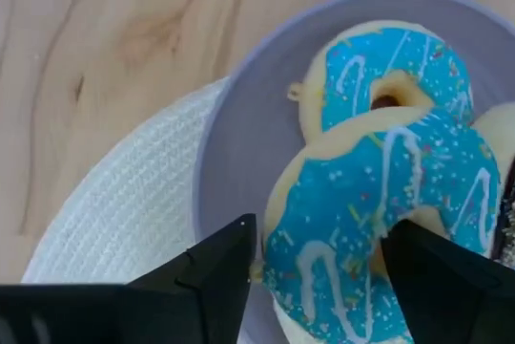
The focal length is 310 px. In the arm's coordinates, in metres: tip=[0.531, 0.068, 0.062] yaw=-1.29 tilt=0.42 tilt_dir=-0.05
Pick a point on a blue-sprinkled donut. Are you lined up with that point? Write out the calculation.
Blue-sprinkled donut: pixel (374, 171)
Where the gripper would land: (321, 229)
Error right in the picture ≈ 0.011 m
Error up in the picture ≈ 0.019 m
Picture right, in the arm's axes = (cos(yaw), sin(yaw)) = (cos(-1.29), sin(-1.29)) = (0.277, -0.961)
Picture up, in the arm's axes = (-sin(yaw), cos(yaw)) = (0.961, 0.277)
Move = error right · picture right + error up · picture up = 0.011 · (0.277, -0.961) + 0.019 · (0.961, 0.277) = (0.021, -0.005) m
Goal = tip + move = (0.531, 0.068) + (0.021, -0.005) = (0.552, 0.063) m
Distance to move = √(0.021² + (-0.005)²) = 0.022 m
Lined up (within 0.02 m)? 0.022 ≥ 0.02, so no
